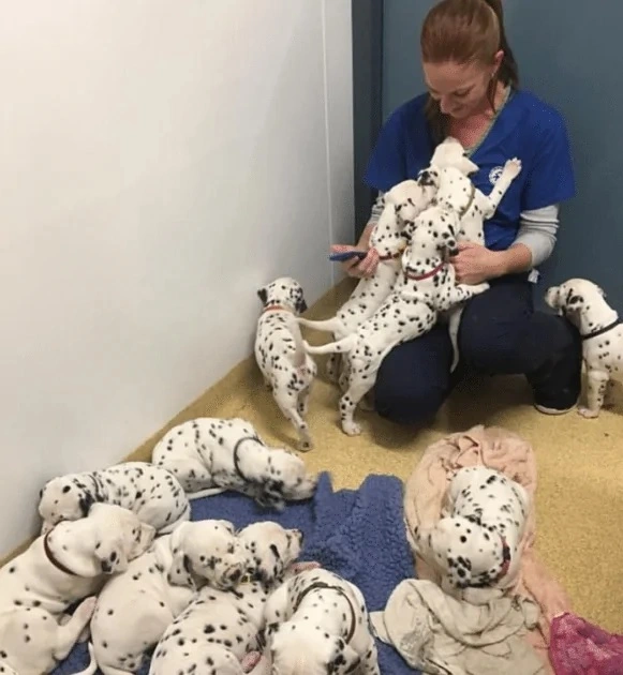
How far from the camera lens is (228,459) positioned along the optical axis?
2.56 meters

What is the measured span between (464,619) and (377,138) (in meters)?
1.98

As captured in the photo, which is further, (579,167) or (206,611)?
(579,167)

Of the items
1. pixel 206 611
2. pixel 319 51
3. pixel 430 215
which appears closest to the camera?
pixel 206 611

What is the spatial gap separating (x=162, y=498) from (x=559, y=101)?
6.52ft

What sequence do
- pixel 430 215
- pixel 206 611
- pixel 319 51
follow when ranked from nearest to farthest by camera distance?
pixel 206 611 < pixel 430 215 < pixel 319 51

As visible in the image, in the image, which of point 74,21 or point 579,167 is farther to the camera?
point 579,167

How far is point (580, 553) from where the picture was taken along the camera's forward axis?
240 cm

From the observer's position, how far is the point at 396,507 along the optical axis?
2451 millimetres

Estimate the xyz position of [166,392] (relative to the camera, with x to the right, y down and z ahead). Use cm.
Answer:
(-50, 19, 279)

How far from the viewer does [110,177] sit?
2305mm

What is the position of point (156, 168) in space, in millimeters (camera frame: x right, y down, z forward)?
(-470, -510, 2463)

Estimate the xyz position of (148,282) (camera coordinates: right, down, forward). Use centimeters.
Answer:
(-51, -17, 257)

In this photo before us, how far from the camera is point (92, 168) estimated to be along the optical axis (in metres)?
2.24

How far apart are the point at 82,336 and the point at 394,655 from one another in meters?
1.23

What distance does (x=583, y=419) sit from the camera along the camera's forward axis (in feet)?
9.58

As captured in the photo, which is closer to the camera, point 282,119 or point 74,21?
point 74,21

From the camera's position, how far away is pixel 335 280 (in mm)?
3693

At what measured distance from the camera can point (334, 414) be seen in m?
3.04

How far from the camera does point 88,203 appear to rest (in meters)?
2.26

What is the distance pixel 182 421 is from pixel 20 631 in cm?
99

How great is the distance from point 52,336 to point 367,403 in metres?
1.23

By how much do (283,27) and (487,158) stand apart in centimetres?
85
